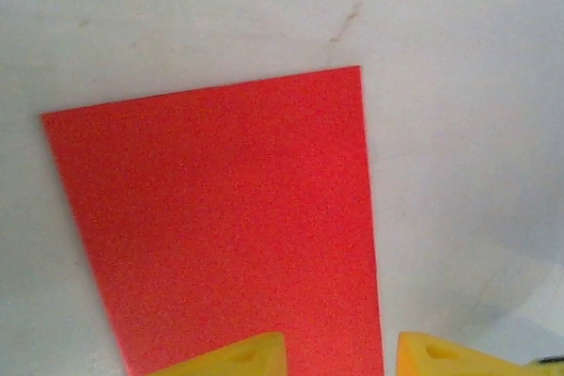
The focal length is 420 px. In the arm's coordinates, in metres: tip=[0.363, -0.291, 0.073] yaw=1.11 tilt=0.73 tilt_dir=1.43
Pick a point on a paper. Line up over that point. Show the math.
Paper: pixel (215, 219)
Spot straight below the gripper: (232, 279)
Offset right in the image ≈ -0.004 m
Offset up in the image ≈ 0.020 m
Image right, in the arm's axes = (cos(yaw), sin(yaw)) = (cos(1.11), sin(1.11)) = (0.445, 0.896)
Image up, in the arm's axes = (-sin(yaw), cos(yaw)) = (-0.896, 0.445)
Move = offset right · image right + offset up · image up = -0.004 · (0.445, 0.896) + 0.020 · (-0.896, 0.445) = (-0.020, 0.005) m
New position = tip + move = (0.363, -0.291) + (-0.020, 0.005) = (0.343, -0.286) m
Distance to move = √((-0.020)² + 0.005²) = 0.021 m
Lined up before moving (within 0.02 m)? 0.021 ≥ 0.02, so no
